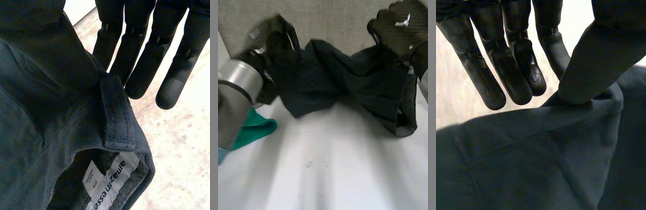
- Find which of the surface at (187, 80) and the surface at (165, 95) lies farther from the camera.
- the surface at (187, 80)
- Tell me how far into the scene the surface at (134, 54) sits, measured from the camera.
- 13.2 cm
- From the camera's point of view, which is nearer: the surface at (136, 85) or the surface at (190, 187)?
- the surface at (136, 85)
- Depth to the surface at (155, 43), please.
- 12.1 cm
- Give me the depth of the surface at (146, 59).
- 12.6 cm
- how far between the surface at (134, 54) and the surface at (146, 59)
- 1.2 cm
